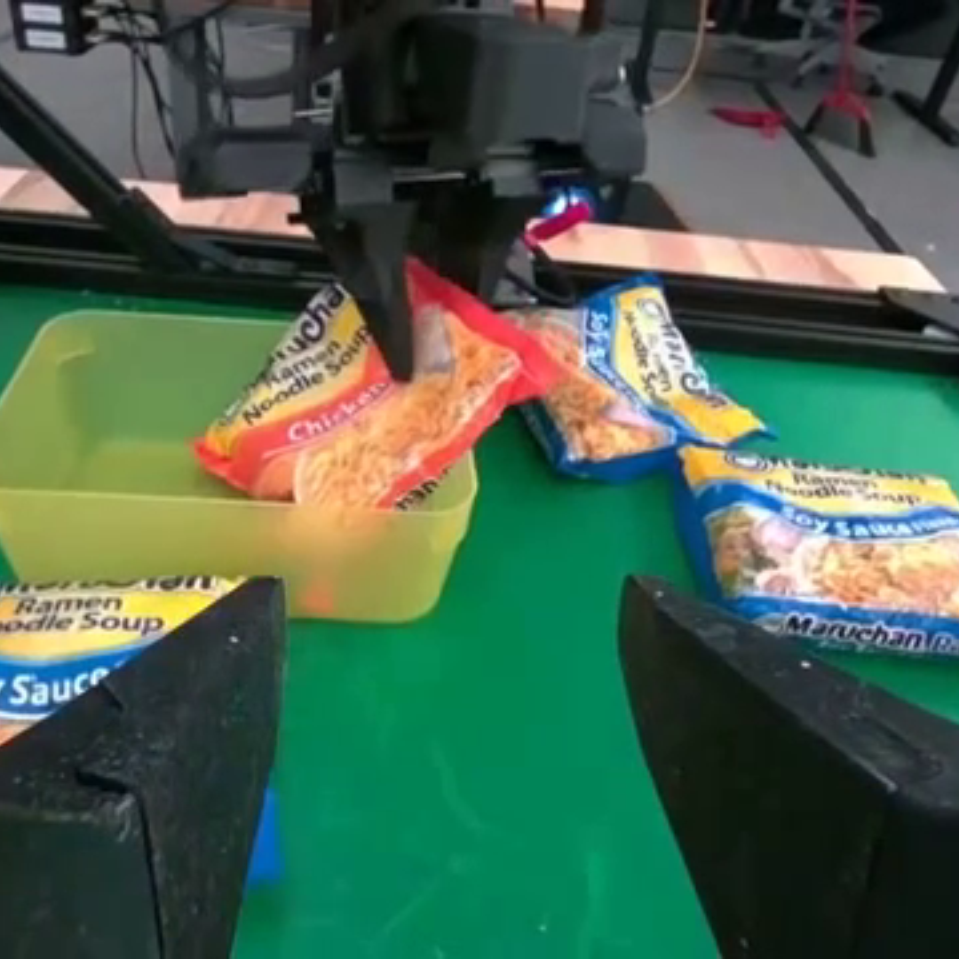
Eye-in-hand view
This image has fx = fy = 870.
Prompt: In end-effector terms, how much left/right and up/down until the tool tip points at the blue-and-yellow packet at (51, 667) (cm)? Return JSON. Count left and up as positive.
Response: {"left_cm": 11.9, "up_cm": -10.0}

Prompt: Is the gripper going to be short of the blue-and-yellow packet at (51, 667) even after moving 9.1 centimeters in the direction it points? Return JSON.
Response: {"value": true}

